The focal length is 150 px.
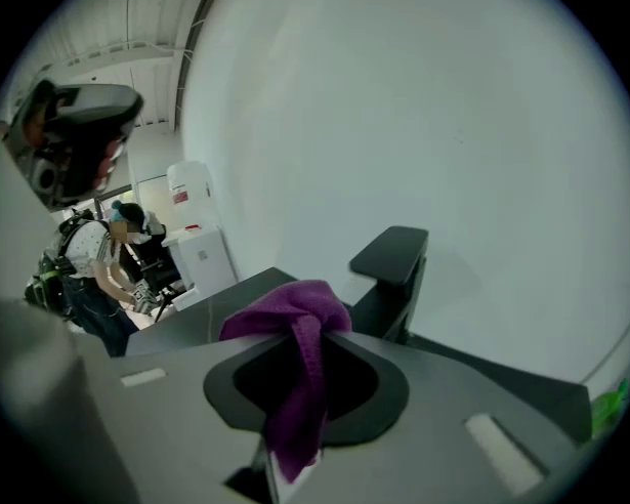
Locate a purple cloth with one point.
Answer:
[290, 305]

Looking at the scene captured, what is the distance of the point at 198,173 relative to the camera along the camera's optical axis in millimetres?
835

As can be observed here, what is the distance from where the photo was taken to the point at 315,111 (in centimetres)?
19.8

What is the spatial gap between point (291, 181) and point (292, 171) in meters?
0.021

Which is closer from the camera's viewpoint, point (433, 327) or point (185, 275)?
point (433, 327)

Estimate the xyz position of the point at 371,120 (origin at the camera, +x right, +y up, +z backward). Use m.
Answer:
(0.071, 0.167, -0.154)

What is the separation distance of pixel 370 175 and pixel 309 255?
0.213 m

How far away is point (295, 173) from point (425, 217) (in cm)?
24.0

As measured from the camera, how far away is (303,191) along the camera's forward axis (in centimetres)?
28.8

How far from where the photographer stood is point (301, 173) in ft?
0.896

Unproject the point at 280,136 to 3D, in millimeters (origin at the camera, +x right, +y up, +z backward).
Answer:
(-72, 238, -273)

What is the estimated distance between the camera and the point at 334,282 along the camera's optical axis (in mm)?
324

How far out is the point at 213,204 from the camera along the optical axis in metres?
0.952

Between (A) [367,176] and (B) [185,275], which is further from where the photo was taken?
(B) [185,275]

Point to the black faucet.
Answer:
(391,267)

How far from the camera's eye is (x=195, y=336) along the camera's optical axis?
1.056ft

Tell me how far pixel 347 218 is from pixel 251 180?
0.344 m

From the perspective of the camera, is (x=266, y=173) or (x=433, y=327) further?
(x=266, y=173)

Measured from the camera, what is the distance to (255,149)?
0.352 metres
